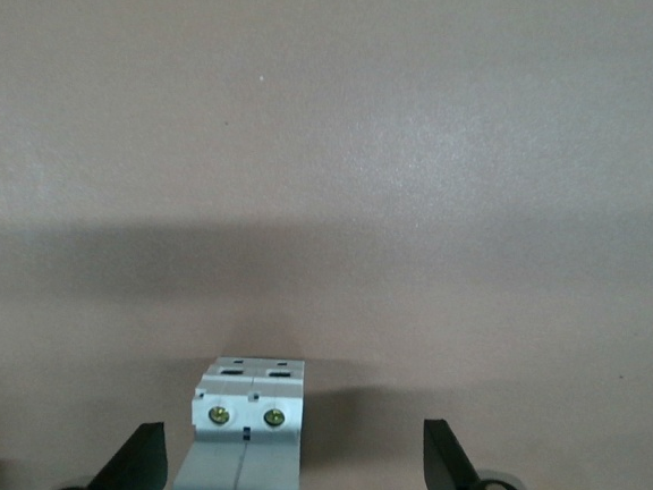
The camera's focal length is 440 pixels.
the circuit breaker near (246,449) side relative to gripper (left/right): left
